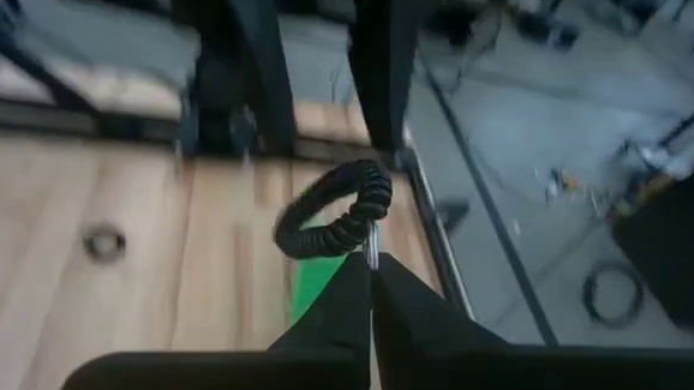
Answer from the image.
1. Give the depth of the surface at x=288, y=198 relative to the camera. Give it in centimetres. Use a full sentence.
From the lens, the surface at x=288, y=198 is about 63.9 centimetres away.
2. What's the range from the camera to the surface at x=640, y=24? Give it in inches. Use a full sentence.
Measured from the camera, the surface at x=640, y=24 is 199.5 inches away.
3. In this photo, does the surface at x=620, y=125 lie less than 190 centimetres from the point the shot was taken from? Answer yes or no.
no
